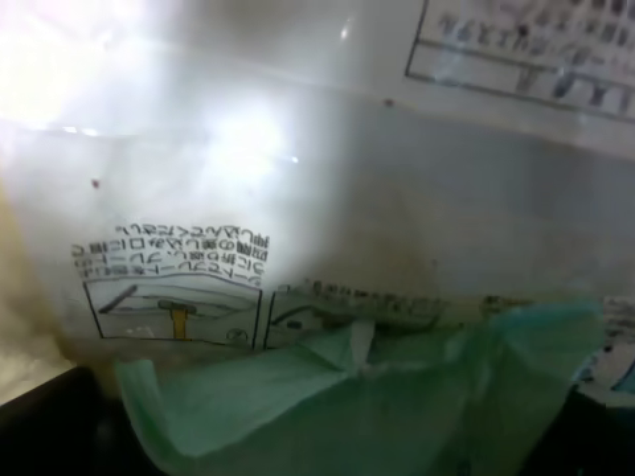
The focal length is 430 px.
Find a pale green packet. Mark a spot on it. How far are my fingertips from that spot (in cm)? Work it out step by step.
Where the fingertips would meet: pixel (286, 391), depth: about 9.5 cm
Pale green packet: pixel (434, 402), depth: about 8.0 cm
Ahead = object depth - fingertip depth = 8.0 - 9.5 = -1.5 cm
Right of the fingertips: about 2.8 cm
Down from the fingertips: about -0.3 cm
Distance = sqrt(ahead^2 + right^2 + down^2) = sqrt((-1.5)^2 + 2.8^2 + (-0.3)^2) = 3.2 cm
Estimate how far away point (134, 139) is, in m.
0.066
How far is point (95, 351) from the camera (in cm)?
8.4
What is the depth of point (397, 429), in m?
0.078
